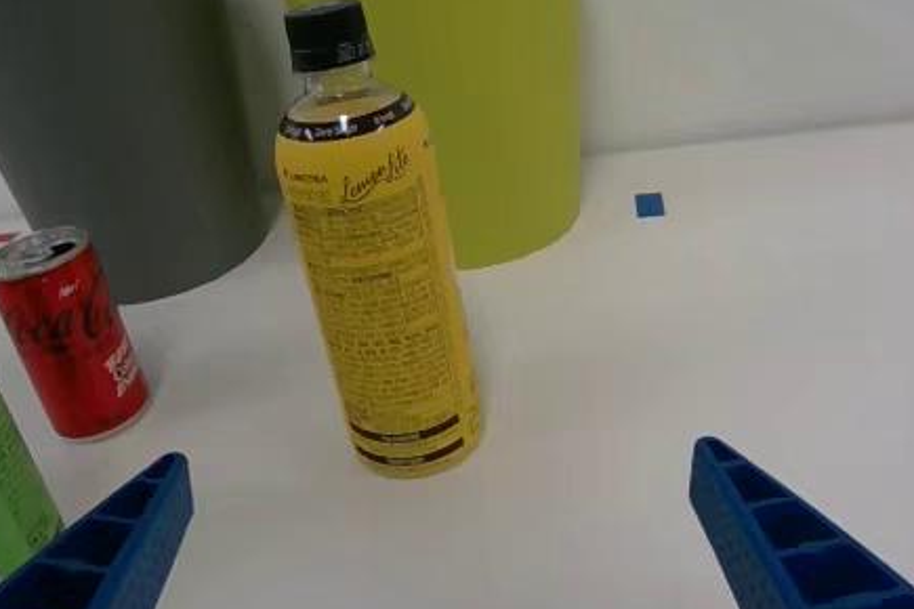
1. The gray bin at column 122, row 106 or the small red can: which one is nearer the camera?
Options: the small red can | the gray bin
the small red can
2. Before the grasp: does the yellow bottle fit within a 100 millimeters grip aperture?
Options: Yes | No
Yes
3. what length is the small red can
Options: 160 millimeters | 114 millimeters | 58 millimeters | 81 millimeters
114 millimeters
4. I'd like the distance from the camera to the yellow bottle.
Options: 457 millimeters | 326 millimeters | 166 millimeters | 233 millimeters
326 millimeters
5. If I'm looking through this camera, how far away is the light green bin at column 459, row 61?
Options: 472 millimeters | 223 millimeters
472 millimeters
